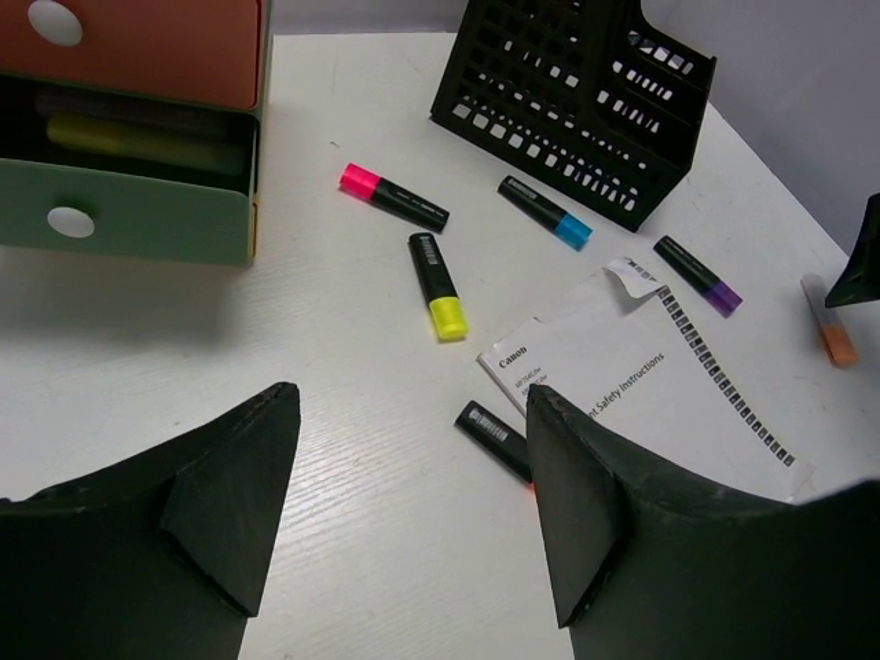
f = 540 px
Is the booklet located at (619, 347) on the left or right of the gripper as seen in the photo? right
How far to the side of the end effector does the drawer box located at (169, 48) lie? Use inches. 5.1 inches left
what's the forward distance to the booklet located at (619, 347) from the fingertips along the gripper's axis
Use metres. around 0.212 metres
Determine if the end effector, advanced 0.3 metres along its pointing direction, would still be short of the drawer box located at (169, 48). no
